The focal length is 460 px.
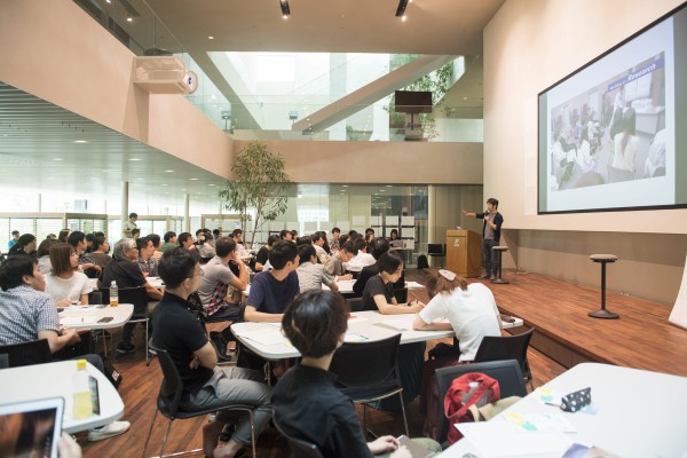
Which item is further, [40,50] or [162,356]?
[40,50]

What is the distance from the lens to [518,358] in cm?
293

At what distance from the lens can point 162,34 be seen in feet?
24.6

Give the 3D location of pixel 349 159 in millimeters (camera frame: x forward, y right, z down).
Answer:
(13961, 192, -2114)

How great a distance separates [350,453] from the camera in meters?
1.44

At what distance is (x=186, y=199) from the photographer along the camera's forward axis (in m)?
18.6

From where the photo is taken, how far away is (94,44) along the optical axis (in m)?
5.84

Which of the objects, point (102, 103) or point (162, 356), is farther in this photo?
point (102, 103)

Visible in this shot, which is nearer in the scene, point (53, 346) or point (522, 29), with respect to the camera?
point (53, 346)

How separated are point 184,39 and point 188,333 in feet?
40.2

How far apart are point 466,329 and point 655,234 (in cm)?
466

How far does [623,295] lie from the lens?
677cm

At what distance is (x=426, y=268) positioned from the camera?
13305 mm

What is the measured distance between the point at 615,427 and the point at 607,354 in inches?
108

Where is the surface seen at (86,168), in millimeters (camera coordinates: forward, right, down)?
(10453, -5875, -1374)

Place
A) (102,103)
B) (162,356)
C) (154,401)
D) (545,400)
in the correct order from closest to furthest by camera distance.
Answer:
(545,400) < (162,356) < (154,401) < (102,103)

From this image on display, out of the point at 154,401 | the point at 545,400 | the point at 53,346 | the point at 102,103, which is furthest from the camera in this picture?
the point at 102,103

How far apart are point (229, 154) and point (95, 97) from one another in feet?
23.9

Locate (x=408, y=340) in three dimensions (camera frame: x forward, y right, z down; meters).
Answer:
(2.99, 0.42, 0.73)

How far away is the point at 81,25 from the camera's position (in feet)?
18.3

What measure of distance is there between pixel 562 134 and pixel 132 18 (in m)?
6.97

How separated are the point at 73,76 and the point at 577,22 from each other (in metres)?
7.15

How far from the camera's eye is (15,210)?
56.1ft
